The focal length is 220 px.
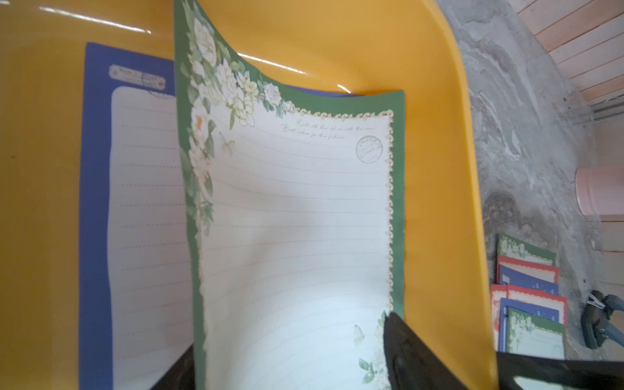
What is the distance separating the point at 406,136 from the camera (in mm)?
152

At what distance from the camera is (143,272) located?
106mm

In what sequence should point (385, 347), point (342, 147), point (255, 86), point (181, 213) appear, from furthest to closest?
point (342, 147) > point (255, 86) > point (181, 213) > point (385, 347)

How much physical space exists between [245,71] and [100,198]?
0.318ft

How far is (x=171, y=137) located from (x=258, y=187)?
0.052 metres

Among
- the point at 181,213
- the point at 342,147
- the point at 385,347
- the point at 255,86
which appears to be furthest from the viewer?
the point at 342,147

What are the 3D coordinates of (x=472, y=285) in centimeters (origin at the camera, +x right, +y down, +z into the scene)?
(8.5, 4.1, 11.1)

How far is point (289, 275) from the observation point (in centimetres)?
14.1

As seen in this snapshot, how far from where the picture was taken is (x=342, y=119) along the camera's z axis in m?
0.164

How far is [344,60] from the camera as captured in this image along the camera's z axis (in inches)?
6.02

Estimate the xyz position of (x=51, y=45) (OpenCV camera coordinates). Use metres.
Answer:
(-0.113, -0.064, 0.097)

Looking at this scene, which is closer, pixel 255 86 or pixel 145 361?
pixel 145 361

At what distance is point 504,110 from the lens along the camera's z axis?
0.300 meters

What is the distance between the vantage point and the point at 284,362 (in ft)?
0.426

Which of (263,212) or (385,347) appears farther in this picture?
(263,212)

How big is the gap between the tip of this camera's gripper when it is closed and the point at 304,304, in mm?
48

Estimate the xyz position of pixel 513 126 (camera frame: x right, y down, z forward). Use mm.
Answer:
(294, -97, 309)

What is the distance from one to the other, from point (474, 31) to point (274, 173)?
330 millimetres

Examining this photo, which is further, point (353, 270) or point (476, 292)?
point (353, 270)

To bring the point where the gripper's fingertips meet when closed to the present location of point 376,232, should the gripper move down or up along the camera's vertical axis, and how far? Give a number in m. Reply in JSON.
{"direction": "up", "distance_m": 0.027}

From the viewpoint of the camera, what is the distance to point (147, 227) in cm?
10.7

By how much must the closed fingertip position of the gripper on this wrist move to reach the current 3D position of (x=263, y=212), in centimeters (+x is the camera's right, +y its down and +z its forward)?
(-2.7, -4.3, 4.2)

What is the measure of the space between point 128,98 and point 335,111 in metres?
0.124

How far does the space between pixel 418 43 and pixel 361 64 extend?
3.8 cm

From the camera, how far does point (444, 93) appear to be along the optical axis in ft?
0.420

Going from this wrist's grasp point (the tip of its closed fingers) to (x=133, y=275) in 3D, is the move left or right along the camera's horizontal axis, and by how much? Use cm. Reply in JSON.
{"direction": "left", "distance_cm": 8.3}

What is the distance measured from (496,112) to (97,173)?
0.409 m
